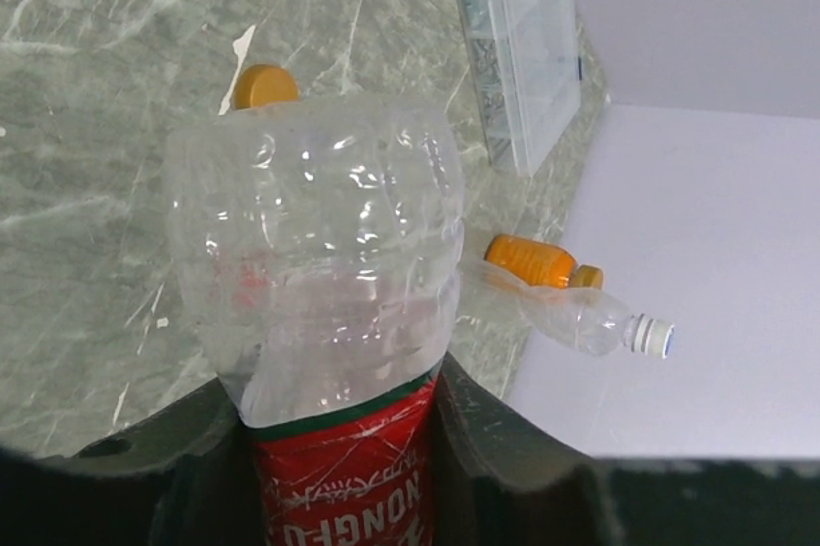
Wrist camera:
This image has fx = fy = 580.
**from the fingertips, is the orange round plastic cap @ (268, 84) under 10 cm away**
Nope

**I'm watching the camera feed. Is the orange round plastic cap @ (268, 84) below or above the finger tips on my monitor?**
Above

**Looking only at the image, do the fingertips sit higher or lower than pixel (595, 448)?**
Higher

